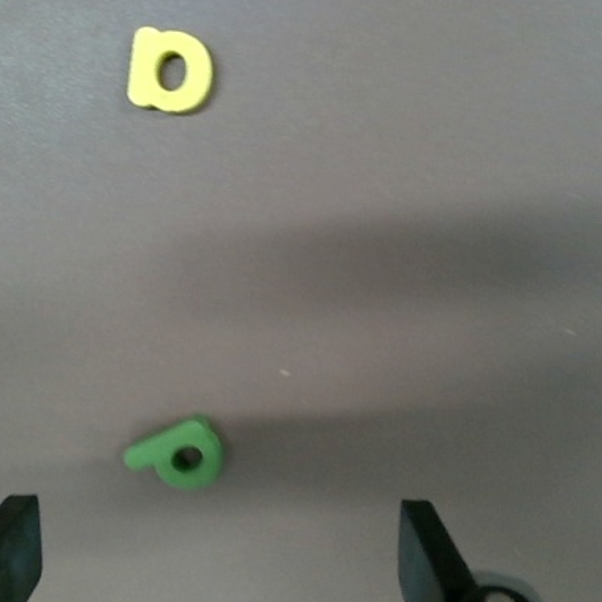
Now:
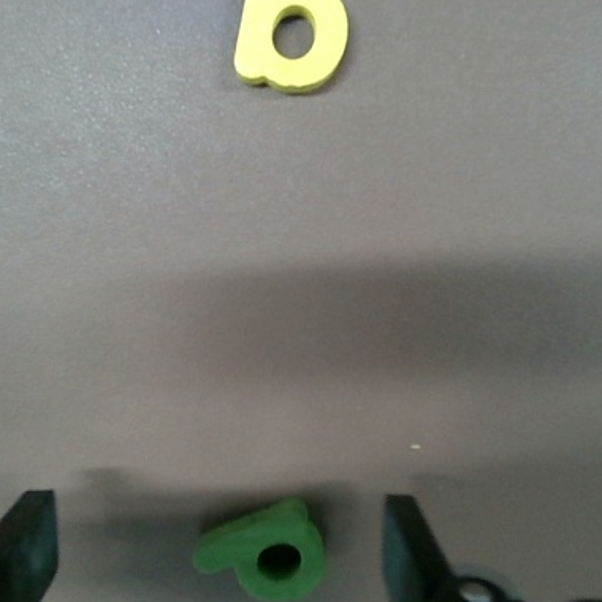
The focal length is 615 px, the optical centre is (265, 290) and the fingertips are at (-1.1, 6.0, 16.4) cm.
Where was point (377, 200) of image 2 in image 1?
[246, 191]
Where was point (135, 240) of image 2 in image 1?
[67, 226]
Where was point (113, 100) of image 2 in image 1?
[43, 122]
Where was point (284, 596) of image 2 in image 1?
[192, 484]
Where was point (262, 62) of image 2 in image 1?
[149, 94]
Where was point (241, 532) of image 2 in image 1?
[158, 438]
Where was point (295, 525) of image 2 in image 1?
[197, 431]
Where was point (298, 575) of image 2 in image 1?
[202, 469]
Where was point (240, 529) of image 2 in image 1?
[157, 436]
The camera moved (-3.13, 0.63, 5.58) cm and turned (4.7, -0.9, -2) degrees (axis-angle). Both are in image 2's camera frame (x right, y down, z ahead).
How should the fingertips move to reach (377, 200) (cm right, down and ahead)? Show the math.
Same point in image 1: (246, 191)
Lens distortion: small
Corrected for the turn = (246, 191) rotated by (-4.7, 0.9, 2) degrees = (258, 242)
Shift in x = 258 - 377 = -119 px
Pixels from centre = 258 - 265 = -7 px
Depth = (focal length * move right - pixels from centre * move ahead) / shift = (615 * (-3.13) - (-7) * 5.58) / (-119) = (-1924.95 - (-39.06)) / (-119) = -1885.89 / (-119) = 15.8 cm
Right of the camera = (x - centre x) * depth / focal length = (377 - 265) * 15.8 / 615 = 2.9 cm
Down from the camera = (y - centre y) * depth / focal length = (200 - 290) * 15.8 / 615 = -2.3 cm
From the fingertips = (right, down, depth) - fingertips = (2.9, -2.3, 15.8) - (-1.1, 6.0, 16.4) = (4.0, -8.3, -0.6) cm
Between the fingers? no
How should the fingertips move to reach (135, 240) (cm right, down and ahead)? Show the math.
Same point in image 1: (67, 226)
Lens distortion: small
Corrected for the turn = (67, 226) rotated by (-4.7, 0.9, 2) degrees = (80, 270)
Shift in x = 80 - 135 = -55 px
Pixels from centre = 80 - 265 = -185 px
Depth = (focal length * move right - pixels from centre * move ahead) / shift = (615 * (-3.13) - (-185) * 5.58) / (-55) = (-1924.95 - (-1032.3)) / (-55) = -892.65 / (-55) = 16.2 cm
Right of the camera = (x - centre x) * depth / focal length = (135 - 265) * 16.2 / 615 = -3.4 cm
Down from the camera = (y - centre y) * depth / focal length = (240 - 290) * 16.2 / 615 = -1.3 cm
From the fingertips = (right, down, depth) - fingertips = (-3.4, -1.3, 16.2) - (-1.1, 6.0, 16.4) = (-2.3, -7.3, -0.2) cm
Between the fingers? no
